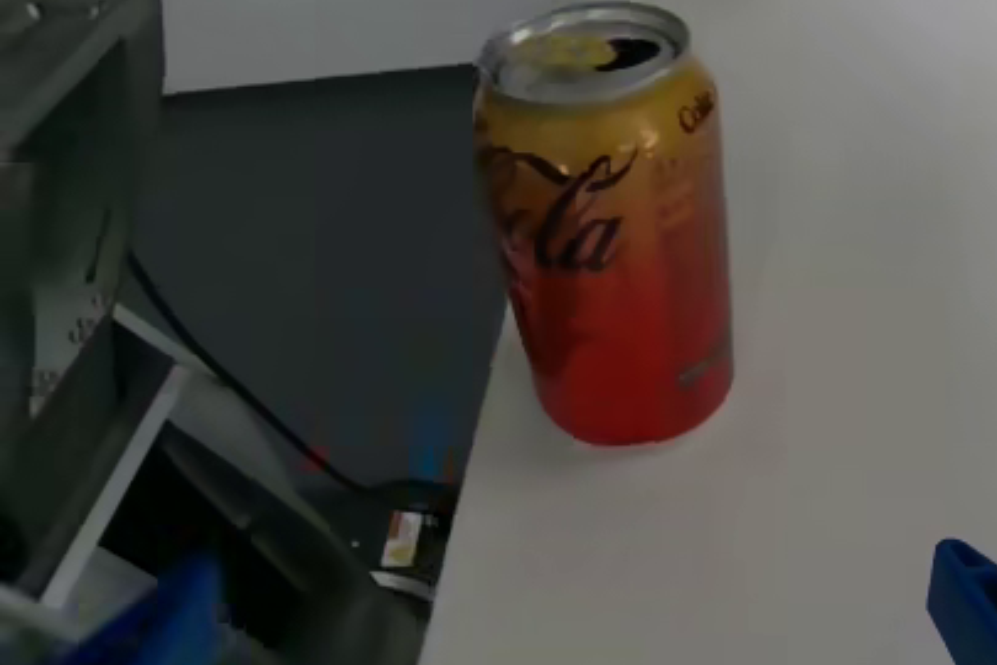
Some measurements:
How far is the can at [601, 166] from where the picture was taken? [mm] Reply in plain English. Relative to the camera, the can at [601, 166] sits at a depth of 244 mm.
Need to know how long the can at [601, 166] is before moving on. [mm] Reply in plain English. The estimate for the length of the can at [601, 166] is 137 mm.
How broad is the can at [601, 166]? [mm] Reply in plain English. The width across the can at [601, 166] works out to 64 mm.
